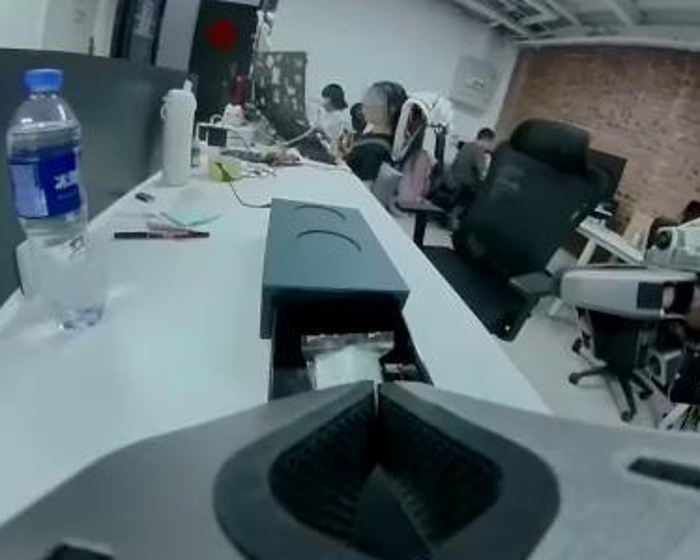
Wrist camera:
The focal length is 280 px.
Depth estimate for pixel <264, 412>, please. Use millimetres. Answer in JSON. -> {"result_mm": 87}
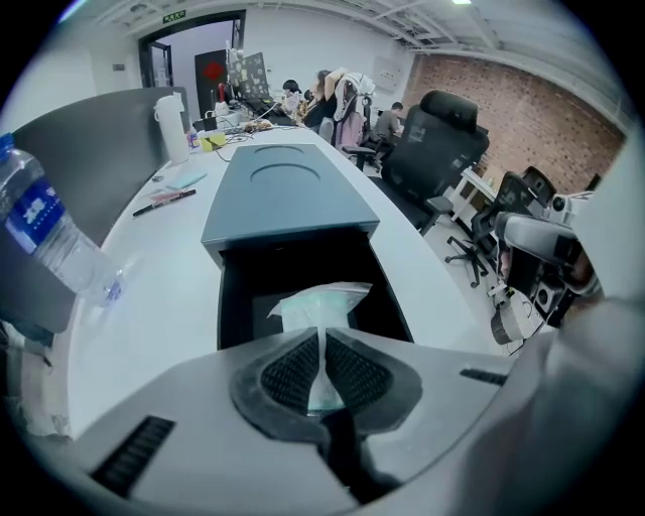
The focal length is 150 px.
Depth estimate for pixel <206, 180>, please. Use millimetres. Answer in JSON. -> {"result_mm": 267}
